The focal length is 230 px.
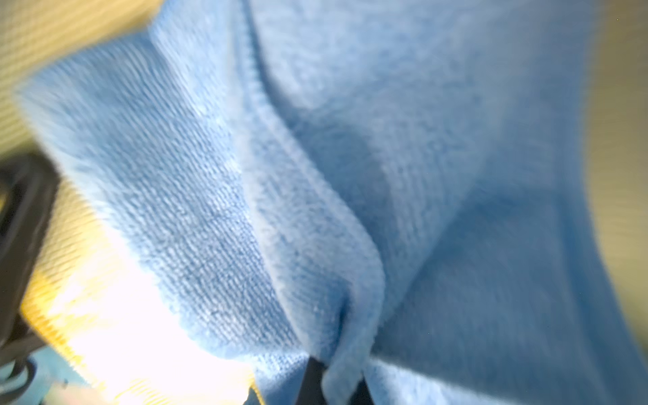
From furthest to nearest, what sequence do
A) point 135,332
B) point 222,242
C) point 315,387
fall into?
point 135,332
point 222,242
point 315,387

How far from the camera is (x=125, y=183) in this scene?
3.07 inches

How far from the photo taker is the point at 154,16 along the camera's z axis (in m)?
0.076

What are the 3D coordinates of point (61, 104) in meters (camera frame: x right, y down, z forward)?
(-0.083, -0.030, 0.071)

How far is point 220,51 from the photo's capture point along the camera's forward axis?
0.233 ft

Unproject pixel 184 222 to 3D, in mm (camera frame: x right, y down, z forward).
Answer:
(-51, 5, 81)

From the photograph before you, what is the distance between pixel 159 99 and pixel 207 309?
0.239 feet

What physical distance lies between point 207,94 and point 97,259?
87 millimetres

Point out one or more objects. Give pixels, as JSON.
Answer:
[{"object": "cloth", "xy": [316, 175]}]

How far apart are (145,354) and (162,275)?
0.246 feet

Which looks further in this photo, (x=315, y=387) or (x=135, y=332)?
(x=135, y=332)

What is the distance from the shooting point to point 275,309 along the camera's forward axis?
0.094 meters

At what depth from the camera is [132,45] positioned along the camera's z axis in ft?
0.251

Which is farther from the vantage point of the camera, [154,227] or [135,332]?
[135,332]

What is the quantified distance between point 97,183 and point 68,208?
0.109 feet

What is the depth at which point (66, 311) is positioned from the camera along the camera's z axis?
105 millimetres

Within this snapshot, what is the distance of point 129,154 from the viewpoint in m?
0.078

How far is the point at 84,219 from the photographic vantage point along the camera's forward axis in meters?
0.096
